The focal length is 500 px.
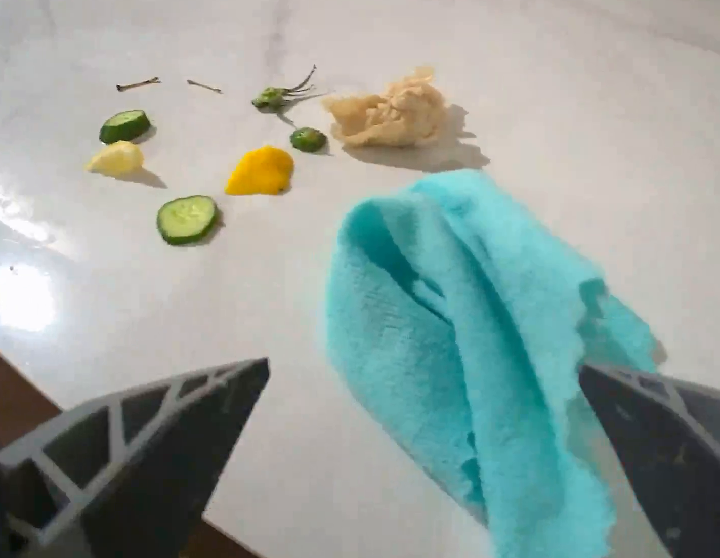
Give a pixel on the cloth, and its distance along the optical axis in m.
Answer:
(465, 335), 0.157 m

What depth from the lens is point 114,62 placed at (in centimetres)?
35.5

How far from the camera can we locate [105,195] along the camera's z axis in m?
0.252

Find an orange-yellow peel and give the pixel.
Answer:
(260,171)

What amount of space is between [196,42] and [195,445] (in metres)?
0.373

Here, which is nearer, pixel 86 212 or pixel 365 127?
pixel 86 212

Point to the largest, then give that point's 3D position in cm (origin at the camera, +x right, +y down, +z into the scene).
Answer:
[187,220], at (-8.1, -2.7, 23.4)

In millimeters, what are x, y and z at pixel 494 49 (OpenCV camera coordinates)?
(106, -187, 375)

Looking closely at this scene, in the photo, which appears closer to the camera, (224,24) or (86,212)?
(86,212)

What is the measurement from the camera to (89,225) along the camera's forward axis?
0.238 m

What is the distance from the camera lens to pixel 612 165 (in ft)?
0.880

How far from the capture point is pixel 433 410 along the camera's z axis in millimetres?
157

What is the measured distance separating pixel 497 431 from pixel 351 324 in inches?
2.43

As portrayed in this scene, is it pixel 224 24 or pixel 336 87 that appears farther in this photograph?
pixel 224 24

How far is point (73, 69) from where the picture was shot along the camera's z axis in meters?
0.351

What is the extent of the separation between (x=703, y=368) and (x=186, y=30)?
0.432m

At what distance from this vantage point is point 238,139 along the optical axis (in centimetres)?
28.5

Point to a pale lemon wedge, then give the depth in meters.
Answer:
(117,159), 0.258 meters

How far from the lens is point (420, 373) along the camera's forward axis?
0.161 metres

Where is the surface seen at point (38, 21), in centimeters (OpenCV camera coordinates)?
(-30.4, -23.1, 42.1)

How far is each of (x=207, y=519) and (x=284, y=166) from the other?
17.0 cm
